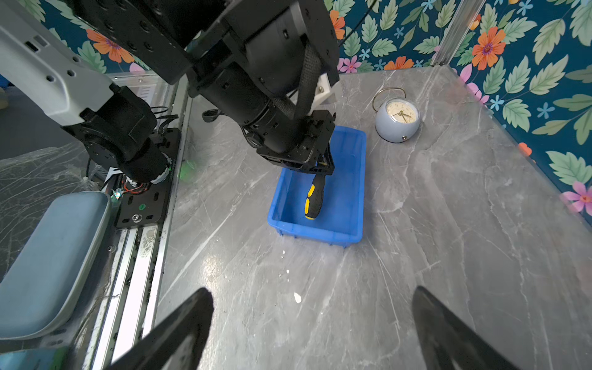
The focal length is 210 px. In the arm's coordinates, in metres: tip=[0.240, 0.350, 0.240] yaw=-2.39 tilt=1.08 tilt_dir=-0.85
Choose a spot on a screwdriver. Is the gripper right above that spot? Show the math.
Screwdriver: at (313, 204)
Going straight down, the gripper lands at: (297, 321)
Error right in the picture ≈ 0.021 m
Error up in the picture ≈ 0.138 m
Picture right, in the arm's axes = (cos(yaw), sin(yaw)) = (cos(-2.39), sin(-2.39)) = (-0.731, -0.683)
Picture up, in the arm's axes = (-sin(yaw), cos(yaw)) = (0.683, -0.731)
Move = error right × picture right + error up × picture up = 0.021 × (-0.731, -0.683) + 0.138 × (0.683, -0.731) = (0.079, -0.115) m
Target = tip + move = (0.240, 0.350) + (0.079, -0.115) = (0.319, 0.235) m
Distance to move = √(0.079² + (-0.115)²) = 0.140 m
Lined up (within 0.02 m)? 0.140 ≥ 0.02, so no
